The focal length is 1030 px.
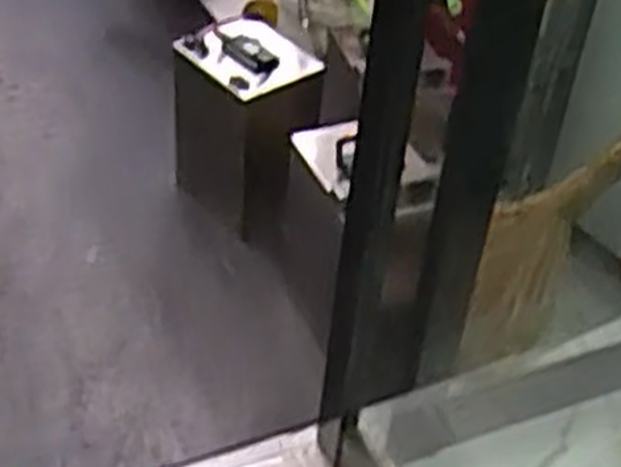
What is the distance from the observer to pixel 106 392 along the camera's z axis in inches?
65.25

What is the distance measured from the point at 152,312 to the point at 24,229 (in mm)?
305

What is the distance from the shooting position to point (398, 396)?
1.67 metres

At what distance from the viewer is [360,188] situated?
1.44 metres

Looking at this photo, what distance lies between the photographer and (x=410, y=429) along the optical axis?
1.68 meters

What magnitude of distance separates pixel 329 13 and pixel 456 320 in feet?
2.24

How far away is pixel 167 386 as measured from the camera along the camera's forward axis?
166.2 centimetres

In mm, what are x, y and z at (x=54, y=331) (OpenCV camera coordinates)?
(-435, 167, 1733)

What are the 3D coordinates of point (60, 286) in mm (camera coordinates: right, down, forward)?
(-437, 93, 1773)

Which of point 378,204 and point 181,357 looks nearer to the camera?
point 378,204

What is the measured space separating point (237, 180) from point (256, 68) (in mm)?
226

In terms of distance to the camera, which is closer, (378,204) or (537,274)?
(378,204)

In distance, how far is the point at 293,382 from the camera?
1.66 meters

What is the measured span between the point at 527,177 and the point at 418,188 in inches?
16.94

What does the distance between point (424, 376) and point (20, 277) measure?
0.71m

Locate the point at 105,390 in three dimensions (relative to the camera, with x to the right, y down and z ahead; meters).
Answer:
(-0.333, 0.255, 1.657)

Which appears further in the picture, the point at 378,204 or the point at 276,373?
the point at 276,373

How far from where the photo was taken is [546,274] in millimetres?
1658

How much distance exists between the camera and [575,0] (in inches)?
66.87

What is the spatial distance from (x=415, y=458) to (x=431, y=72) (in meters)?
0.66

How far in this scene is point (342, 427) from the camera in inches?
62.94
